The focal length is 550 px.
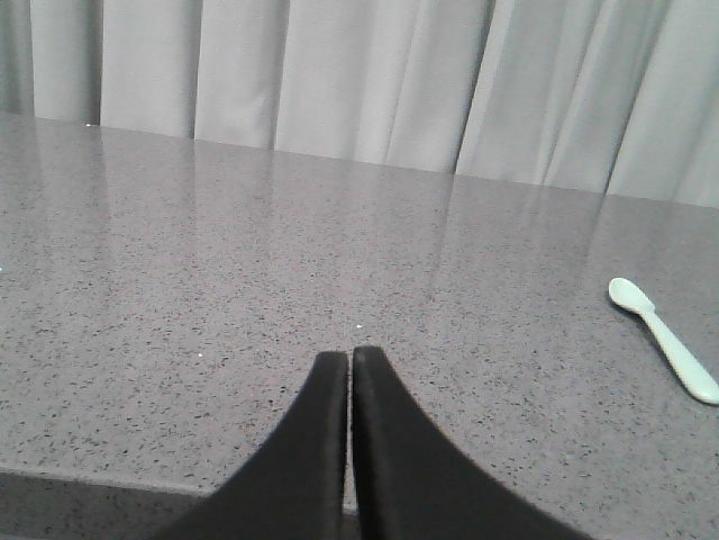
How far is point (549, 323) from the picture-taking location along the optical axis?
0.418m

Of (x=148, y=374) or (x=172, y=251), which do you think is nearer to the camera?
(x=148, y=374)

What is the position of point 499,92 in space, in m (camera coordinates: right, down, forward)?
(0.219, -0.217, 0.789)

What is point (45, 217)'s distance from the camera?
488mm

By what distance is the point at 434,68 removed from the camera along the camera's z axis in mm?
786

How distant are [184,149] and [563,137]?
54.1 cm

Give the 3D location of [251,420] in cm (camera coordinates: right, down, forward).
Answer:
(-4.7, 8.8, 27.9)

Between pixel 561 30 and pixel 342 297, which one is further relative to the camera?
pixel 561 30

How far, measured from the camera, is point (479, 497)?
0.066 m

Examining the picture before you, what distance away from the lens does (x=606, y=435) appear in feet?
0.995

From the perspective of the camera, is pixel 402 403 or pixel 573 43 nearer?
pixel 402 403

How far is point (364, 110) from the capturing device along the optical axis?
823 mm

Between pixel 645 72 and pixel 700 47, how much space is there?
0.232 ft

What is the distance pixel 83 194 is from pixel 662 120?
76.1 centimetres

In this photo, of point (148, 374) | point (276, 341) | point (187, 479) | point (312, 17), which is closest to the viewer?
point (187, 479)

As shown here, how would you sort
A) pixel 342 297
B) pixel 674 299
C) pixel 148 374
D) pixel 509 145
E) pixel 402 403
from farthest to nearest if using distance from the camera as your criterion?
pixel 509 145, pixel 674 299, pixel 342 297, pixel 148 374, pixel 402 403

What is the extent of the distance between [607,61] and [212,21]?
54.8 cm

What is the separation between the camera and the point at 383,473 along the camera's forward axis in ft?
0.239

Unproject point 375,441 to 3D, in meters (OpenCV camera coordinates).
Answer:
(0.004, 0.029, 0.082)

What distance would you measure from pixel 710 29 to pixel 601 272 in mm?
451

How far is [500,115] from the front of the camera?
80.3 cm

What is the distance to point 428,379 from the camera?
0.330 m
